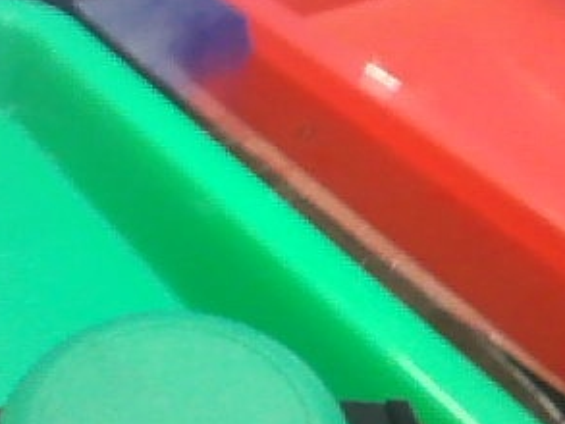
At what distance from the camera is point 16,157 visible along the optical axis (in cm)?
27.2

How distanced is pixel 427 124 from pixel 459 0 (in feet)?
0.500

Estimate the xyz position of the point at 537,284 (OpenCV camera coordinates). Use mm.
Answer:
(63, 18, 247)

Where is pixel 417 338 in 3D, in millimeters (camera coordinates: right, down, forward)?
(28, 26, 200)

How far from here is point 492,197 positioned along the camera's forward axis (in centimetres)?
25.2

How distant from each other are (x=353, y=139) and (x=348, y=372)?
0.330 ft

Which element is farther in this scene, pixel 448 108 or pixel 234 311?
pixel 448 108

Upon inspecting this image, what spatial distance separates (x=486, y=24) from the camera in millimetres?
391

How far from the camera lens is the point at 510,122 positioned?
336 mm

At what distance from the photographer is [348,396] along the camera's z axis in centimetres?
20.2

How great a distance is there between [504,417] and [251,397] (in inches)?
4.18

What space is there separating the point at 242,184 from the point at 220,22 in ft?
0.481

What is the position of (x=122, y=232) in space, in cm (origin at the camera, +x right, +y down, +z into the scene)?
(-4.3, 0.5, 25.2)

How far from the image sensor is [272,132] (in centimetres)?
30.7

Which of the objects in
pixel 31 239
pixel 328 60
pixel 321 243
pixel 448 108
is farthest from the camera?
pixel 448 108

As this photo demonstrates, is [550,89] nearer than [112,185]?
No

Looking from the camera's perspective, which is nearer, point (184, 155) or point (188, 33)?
point (184, 155)

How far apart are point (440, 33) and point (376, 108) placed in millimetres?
116

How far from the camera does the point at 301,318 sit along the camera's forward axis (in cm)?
21.1

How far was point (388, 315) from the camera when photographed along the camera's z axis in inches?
8.04

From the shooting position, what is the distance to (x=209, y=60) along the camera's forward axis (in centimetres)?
33.9

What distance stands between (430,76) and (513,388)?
148mm

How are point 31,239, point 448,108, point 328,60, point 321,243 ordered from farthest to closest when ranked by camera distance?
point 448,108 → point 328,60 → point 31,239 → point 321,243
